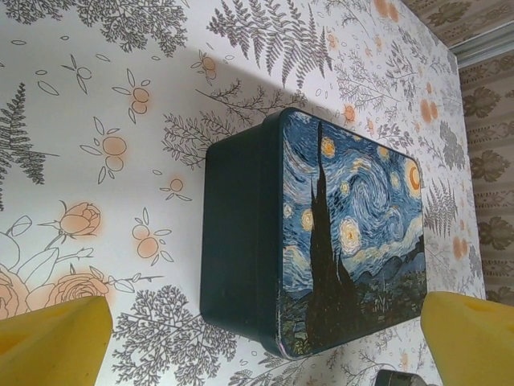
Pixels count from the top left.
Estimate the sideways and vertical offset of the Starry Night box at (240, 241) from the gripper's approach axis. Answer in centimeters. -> Move 1.3 cm left and 2.8 cm down.
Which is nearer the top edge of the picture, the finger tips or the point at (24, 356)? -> The finger tips are nearer the top of the picture than the point at (24, 356).
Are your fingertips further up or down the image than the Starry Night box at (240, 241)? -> The fingertips are further down in the image.
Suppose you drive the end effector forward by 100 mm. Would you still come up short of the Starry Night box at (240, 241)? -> No
